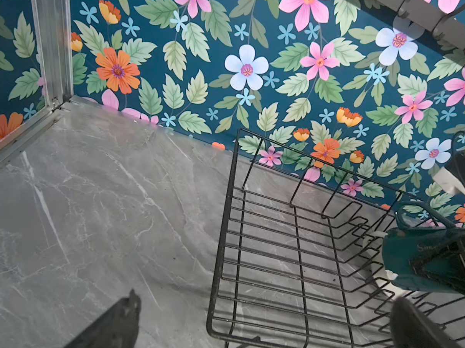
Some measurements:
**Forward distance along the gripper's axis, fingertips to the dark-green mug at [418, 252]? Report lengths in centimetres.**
Around 19.0 cm.

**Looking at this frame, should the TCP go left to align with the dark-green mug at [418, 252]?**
No.

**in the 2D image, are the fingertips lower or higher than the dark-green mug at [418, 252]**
Lower.

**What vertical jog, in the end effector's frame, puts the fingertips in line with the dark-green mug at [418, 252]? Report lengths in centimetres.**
Down 15.8 cm.

